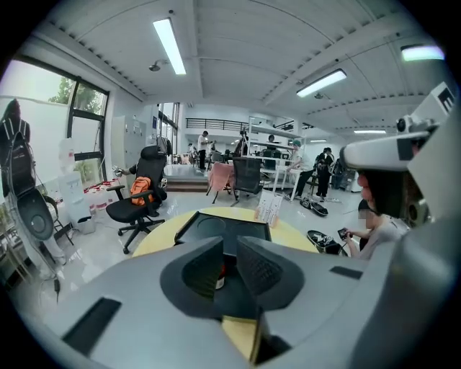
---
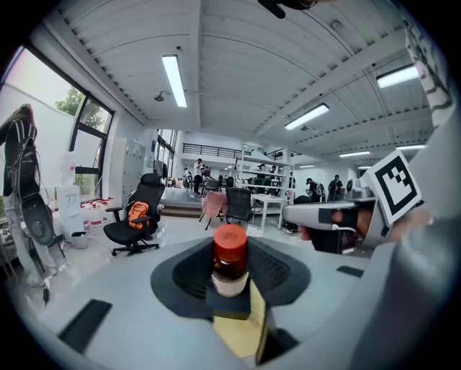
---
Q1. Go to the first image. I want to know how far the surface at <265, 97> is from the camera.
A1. The range from the camera to the surface at <265, 97> is 2.73 m.

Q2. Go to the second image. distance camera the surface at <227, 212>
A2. The surface at <227, 212> lies at roughly 2.03 m from the camera.

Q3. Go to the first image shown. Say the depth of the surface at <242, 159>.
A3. Seen from the camera, the surface at <242, 159> lies at a depth of 1.73 m.

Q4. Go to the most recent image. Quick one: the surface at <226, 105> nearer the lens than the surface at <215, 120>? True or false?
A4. true

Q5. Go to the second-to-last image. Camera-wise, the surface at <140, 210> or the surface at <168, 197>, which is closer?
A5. Between the surface at <140, 210> and the surface at <168, 197>, the lens is nearest to the surface at <140, 210>.

